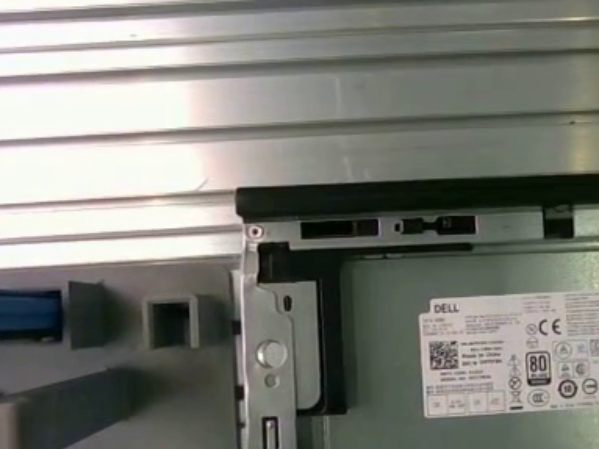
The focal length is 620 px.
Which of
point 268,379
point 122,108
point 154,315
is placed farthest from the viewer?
point 122,108

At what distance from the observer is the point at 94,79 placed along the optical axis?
407 mm

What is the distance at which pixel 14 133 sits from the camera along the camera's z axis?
0.41m

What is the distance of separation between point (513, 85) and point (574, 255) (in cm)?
20.0

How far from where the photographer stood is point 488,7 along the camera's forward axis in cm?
39.2

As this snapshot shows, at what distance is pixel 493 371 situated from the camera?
0.21 meters

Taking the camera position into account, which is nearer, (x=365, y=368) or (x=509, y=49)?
(x=365, y=368)

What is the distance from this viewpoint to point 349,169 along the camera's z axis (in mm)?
386

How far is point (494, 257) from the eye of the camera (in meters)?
0.22

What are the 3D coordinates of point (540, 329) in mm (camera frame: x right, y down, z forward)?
(86, 37, 212)

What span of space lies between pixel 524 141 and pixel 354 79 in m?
0.11

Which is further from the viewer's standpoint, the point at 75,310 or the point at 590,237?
the point at 75,310

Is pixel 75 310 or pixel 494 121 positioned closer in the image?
pixel 75 310

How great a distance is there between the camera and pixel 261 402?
0.671 ft

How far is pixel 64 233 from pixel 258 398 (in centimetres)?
23.6

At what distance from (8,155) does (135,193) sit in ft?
0.27

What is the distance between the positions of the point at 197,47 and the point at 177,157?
7.0cm

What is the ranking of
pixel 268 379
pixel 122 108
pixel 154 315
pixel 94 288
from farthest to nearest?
pixel 122 108 → pixel 94 288 → pixel 154 315 → pixel 268 379

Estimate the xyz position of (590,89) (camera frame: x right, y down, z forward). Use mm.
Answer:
(183, -85, 380)

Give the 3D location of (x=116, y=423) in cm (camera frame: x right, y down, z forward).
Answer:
(-10.9, 11.9, 37.2)

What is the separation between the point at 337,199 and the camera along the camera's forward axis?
0.21 m

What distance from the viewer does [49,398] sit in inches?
10.79

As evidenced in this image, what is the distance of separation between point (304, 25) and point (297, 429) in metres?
0.27
